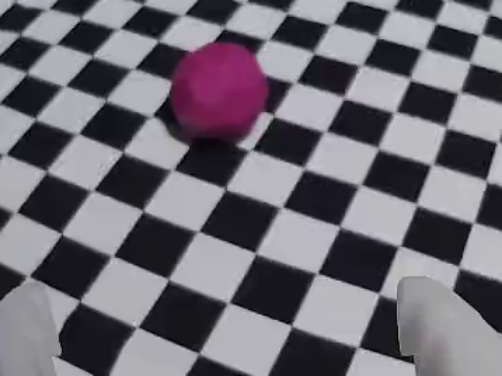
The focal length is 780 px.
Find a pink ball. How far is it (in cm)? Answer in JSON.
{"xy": [219, 91], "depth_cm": 24.9}
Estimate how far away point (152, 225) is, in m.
0.241
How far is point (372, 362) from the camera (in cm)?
21.2
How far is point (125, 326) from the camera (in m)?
0.214
